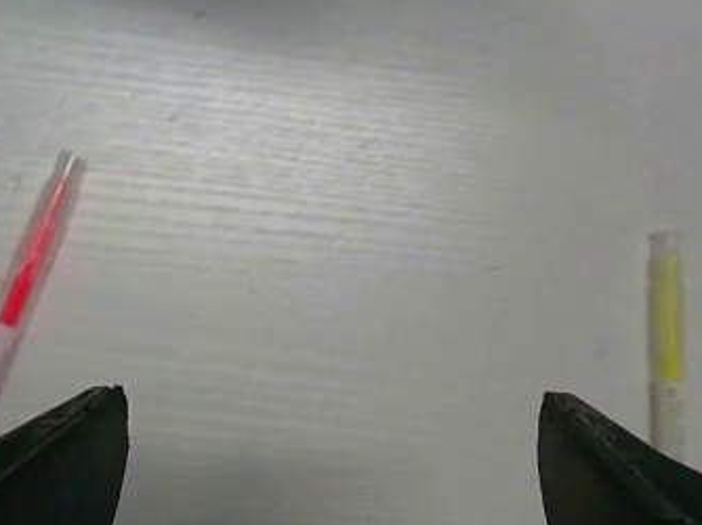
The side offset from the fingertips to the pink pen at (3, 332) works out to 0.099 m to the left.
In the photo, the yellow pen at (665, 257) is found to the right of the gripper.
The pink pen at (3, 332) lies at roughly 0.240 m from the camera.
The image puts the yellow pen at (665, 257) at a depth of 0.294 m.
